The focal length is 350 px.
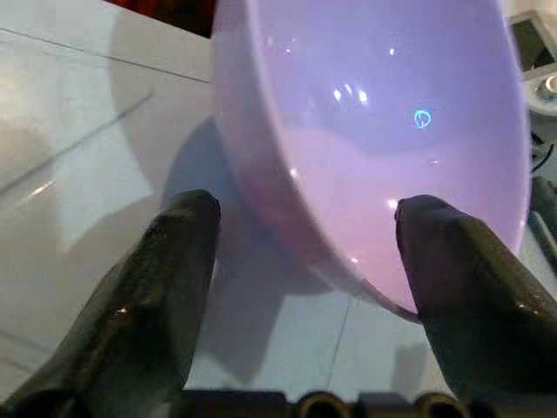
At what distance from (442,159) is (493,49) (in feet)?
0.184

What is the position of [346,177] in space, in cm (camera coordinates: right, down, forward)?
(3.1, -1.2, 15.7)

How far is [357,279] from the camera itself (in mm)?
94

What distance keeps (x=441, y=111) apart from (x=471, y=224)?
4.50 inches

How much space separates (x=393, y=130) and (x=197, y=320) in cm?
13.3

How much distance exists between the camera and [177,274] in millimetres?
64

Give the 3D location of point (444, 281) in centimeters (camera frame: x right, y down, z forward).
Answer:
(3.7, 1.7, 7.8)

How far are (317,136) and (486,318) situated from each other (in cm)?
10.1

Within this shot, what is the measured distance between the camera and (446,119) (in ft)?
0.546

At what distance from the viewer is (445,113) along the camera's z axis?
0.168m

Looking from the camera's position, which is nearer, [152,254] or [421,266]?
[152,254]

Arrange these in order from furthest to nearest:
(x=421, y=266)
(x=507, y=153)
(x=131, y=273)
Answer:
(x=507, y=153) → (x=421, y=266) → (x=131, y=273)

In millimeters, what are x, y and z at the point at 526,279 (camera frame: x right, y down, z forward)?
(45, 14, 63)

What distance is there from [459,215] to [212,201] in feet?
0.192

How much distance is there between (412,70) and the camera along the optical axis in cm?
17.2

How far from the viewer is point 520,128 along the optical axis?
15.2 cm

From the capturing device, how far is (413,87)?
0.173 m

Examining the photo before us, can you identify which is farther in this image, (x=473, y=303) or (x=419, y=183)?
(x=419, y=183)

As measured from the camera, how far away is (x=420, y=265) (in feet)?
0.295

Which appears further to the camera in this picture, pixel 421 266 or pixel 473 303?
pixel 421 266

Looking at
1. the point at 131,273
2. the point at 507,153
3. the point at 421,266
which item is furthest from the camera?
the point at 507,153

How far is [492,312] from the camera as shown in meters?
0.064
